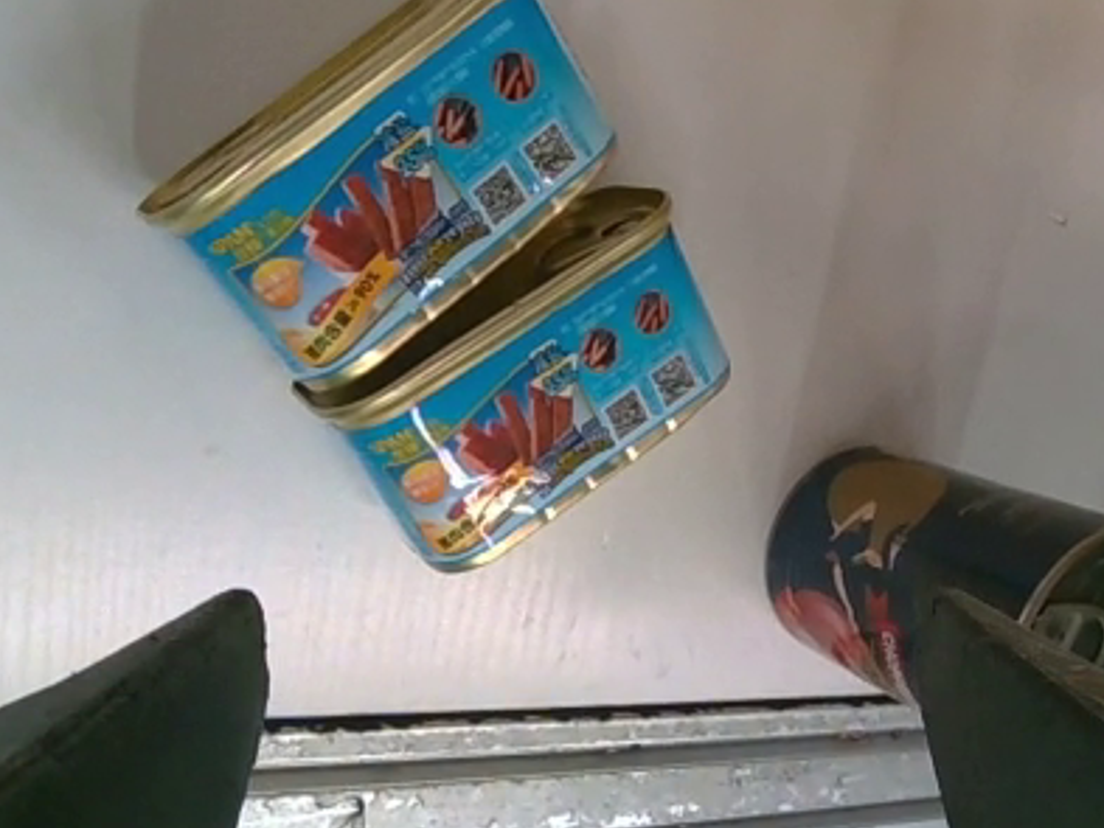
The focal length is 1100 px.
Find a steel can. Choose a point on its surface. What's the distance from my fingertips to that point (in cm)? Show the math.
Where the fingertips would meet: pixel (587, 624), depth ≈ 14.9 cm
Steel can: pixel (386, 183), depth ≈ 22.8 cm
Forward = object depth - fingertip depth = 22.8 - 14.9 = 7.9 cm
Right of the fingertips ≈ -4.3 cm
Down from the fingertips ≈ -8.2 cm
Distance = sqrt(forward^2 + right^2 + down^2) = sqrt(7.9^2 + (-4.3)^2 + (-8.2)^2) = 12.2 cm
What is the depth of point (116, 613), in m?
0.274
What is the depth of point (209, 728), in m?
0.127
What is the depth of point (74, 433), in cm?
26.1
